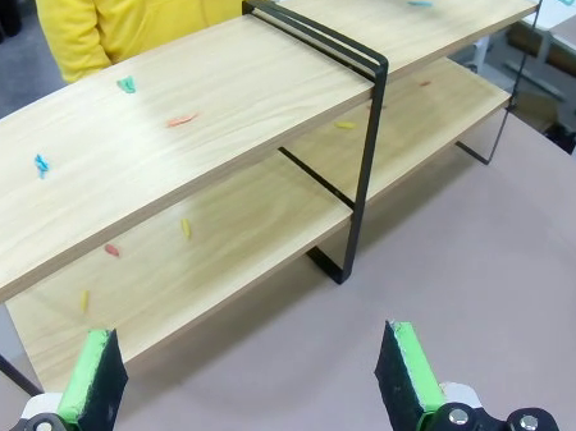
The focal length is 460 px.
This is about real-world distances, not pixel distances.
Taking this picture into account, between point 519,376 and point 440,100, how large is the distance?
43.5 cm

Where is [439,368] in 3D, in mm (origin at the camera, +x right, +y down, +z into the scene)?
(209, 207, 588)

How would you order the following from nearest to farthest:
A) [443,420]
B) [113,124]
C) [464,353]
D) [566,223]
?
[443,420], [113,124], [464,353], [566,223]

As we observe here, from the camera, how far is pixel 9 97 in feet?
8.264

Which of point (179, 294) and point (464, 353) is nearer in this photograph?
point (179, 294)

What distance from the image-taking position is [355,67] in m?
0.430

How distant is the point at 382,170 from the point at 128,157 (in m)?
0.353

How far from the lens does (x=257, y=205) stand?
1.838ft

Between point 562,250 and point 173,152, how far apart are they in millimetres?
687

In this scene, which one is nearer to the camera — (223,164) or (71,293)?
(223,164)

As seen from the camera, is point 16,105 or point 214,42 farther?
point 16,105

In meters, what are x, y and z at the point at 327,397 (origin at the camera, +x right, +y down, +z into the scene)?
(0.053, 0.232, 0.563)

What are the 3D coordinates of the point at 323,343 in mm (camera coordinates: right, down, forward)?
(50, 173, 613)

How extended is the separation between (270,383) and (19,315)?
32.2cm

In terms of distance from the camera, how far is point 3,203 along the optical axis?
1.034ft

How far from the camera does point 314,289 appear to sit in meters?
0.667

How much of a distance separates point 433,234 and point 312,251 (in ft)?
0.666

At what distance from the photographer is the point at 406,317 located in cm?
64.0

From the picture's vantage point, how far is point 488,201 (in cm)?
78.4

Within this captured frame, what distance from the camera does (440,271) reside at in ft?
2.264

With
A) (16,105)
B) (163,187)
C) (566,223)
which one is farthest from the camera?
(16,105)

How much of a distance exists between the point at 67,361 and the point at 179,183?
23.9cm

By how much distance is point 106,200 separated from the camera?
320mm
